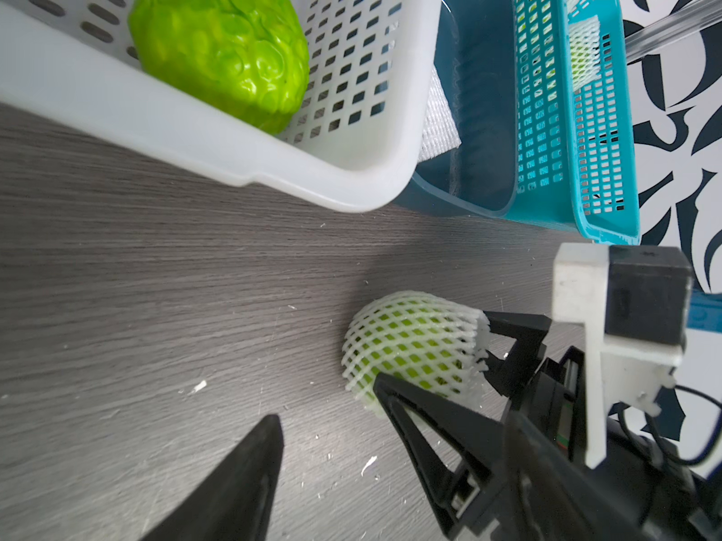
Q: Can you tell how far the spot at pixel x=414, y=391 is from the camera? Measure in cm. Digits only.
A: 15.8
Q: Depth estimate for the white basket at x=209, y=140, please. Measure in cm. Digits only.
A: 7.9
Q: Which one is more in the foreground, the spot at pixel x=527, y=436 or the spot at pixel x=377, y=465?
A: spot at pixel x=527, y=436
